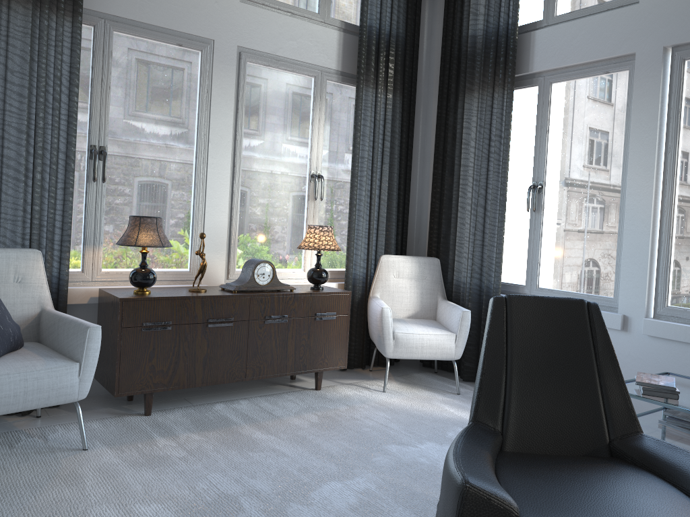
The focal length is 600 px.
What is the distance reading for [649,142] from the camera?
10.7ft

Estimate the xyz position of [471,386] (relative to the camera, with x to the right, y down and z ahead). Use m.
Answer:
(0.84, 1.01, 3.96)

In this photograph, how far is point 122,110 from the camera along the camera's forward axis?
332 cm

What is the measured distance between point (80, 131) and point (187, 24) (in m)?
0.89

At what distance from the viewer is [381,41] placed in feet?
13.7

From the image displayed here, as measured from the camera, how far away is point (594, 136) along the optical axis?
360 cm

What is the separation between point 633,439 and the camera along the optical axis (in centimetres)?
187

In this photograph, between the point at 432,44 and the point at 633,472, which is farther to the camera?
the point at 432,44

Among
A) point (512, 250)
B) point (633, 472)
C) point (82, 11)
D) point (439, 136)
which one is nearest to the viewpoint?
point (633, 472)

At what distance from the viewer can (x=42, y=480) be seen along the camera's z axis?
7.34 ft

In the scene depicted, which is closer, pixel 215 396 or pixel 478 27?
pixel 215 396

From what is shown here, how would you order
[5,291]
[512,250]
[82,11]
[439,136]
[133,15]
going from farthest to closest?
[439,136] > [512,250] > [133,15] > [82,11] > [5,291]

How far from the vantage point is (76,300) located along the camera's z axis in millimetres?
3142

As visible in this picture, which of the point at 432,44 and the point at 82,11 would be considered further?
the point at 432,44

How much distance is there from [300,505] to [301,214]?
2208 mm

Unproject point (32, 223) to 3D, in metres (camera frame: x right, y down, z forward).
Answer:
(-1.52, -0.05, 2.90)

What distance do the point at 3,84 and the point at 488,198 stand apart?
290cm

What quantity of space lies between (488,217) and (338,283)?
112cm

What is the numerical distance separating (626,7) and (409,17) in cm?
151

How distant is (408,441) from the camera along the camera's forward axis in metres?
2.85

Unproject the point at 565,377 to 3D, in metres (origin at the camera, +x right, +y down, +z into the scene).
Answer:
(0.72, 0.47, 1.96)

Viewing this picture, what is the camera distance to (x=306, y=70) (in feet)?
13.1

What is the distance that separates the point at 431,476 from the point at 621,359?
4.97 ft
